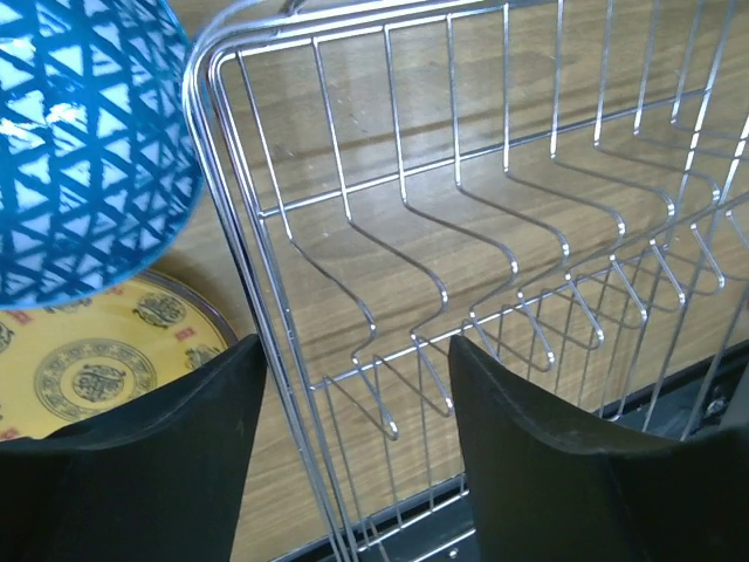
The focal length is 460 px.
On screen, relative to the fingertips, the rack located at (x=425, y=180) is higher.
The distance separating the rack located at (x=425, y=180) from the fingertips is 0.143 m.
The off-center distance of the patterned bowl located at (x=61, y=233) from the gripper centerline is 0.109 m left.
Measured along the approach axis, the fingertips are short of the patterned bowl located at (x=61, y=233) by 0.039 m.
